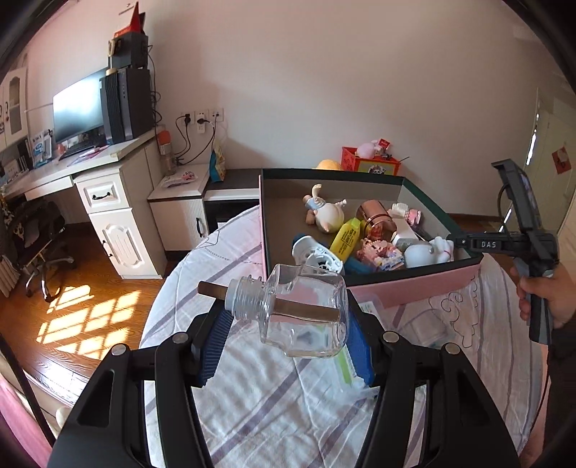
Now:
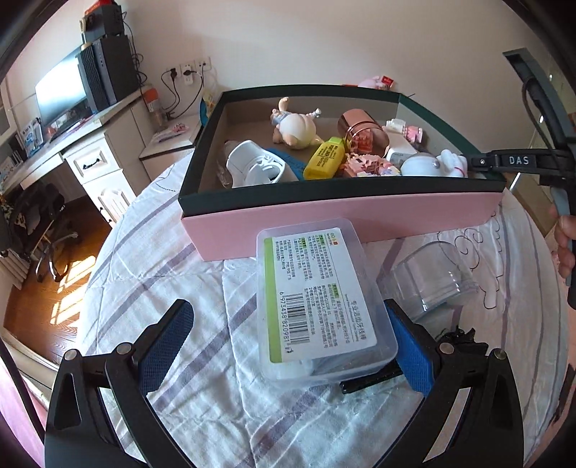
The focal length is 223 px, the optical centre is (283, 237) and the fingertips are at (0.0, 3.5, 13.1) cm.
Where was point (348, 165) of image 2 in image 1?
[366, 251]
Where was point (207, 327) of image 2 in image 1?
[280, 370]
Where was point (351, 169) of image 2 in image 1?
[369, 255]
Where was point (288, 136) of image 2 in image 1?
[325, 223]
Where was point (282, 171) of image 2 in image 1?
[331, 261]
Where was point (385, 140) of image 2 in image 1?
[393, 227]
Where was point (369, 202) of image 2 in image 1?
[387, 285]
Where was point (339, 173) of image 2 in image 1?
[358, 256]
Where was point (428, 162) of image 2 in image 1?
[426, 249]
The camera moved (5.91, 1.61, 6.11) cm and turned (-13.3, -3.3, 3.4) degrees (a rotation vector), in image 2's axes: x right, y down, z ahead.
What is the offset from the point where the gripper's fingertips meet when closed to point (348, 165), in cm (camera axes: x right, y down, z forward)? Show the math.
Match in image 1: (366, 251)
Lens distortion: too large to triangulate
Estimated depth ≈ 18.0 cm
Right of the camera ≈ 5.6 cm
Down from the camera ≈ -6.3 cm
From the fingertips = (right, down, depth) − fingertips = (5.6, -6.3, 18.0) − (0.0, 3.5, 13.1) = (5.6, -9.8, 4.9) cm
Between the fingers? no
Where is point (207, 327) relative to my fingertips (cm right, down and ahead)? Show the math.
Match in image 1: (280, 370)
Lens distortion: too large to triangulate
Estimated depth ≈ 12.1 cm
Right of the camera ≈ -4.6 cm
Down from the camera ≈ 5.5 cm
From the fingertips = (right, down, depth) − fingertips = (-4.6, 5.5, 12.1) − (0.0, 3.5, 13.1) = (-4.6, 2.0, -1.0) cm
Between the fingers? maybe
